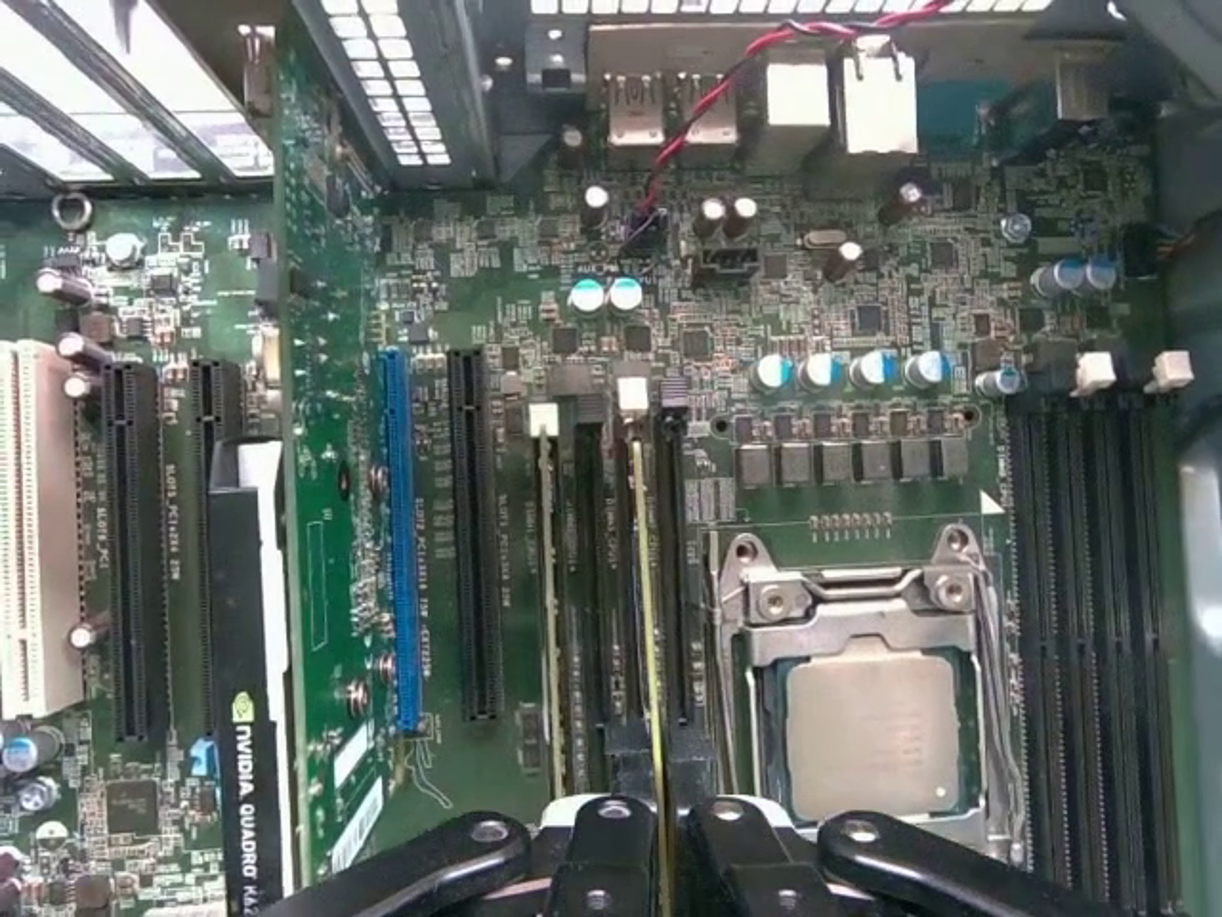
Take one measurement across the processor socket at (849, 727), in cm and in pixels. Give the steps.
Actual size ~ 4.4 cm
Opposite edges: (787, 732), (956, 720)
Apparent size = sqrt((956 - 787)**2 + (732 - 720)**2) = 169 px
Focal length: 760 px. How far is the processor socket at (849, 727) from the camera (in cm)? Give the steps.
Depth = focal length * actual size / apparent size = 760 * 4.4 / 169 = 19.8 cm
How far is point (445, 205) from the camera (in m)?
0.193
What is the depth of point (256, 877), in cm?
11.8
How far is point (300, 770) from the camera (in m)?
0.118
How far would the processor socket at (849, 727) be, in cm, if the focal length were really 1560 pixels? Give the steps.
Depth = focal length * actual size / apparent size = 1560 * 4.4 / 169 = 40.6 cm
